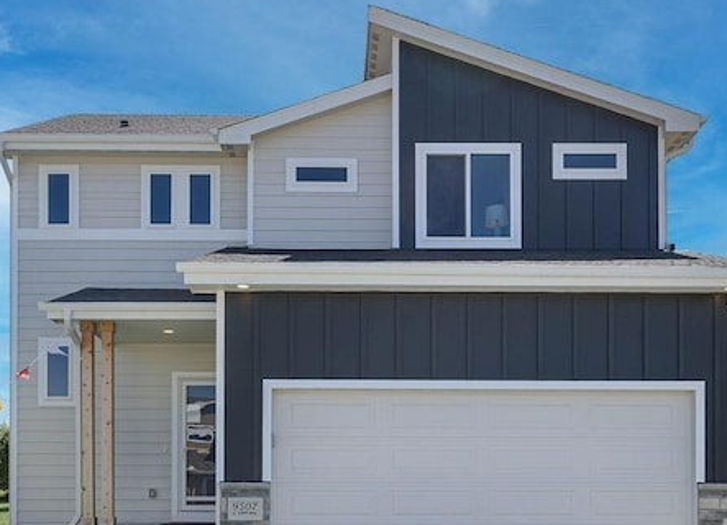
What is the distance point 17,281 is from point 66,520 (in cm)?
335

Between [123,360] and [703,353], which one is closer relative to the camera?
[703,353]

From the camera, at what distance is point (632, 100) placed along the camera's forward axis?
39.0 feet

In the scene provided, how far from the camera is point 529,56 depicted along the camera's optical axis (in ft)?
39.2

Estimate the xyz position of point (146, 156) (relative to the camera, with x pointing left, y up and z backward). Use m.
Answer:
(2.98, 1.45, -13.13)

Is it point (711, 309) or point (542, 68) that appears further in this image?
point (542, 68)

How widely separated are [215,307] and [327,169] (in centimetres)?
268

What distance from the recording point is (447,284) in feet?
32.4

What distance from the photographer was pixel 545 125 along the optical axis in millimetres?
12075

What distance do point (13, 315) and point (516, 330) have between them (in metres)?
7.20

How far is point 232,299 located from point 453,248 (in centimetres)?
317

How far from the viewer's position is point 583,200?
11.9m

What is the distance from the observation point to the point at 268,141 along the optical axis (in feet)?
41.3

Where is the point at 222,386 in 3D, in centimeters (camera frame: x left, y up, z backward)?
(148, -130, -987)

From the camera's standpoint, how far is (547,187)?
11.9 metres

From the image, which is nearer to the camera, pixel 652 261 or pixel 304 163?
pixel 652 261

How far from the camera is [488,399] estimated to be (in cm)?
1000

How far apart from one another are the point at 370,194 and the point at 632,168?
3399 millimetres

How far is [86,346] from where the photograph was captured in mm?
11717

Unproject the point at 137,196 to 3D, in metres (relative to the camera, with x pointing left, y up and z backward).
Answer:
(3.14, 0.92, -13.20)

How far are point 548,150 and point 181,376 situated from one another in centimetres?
576
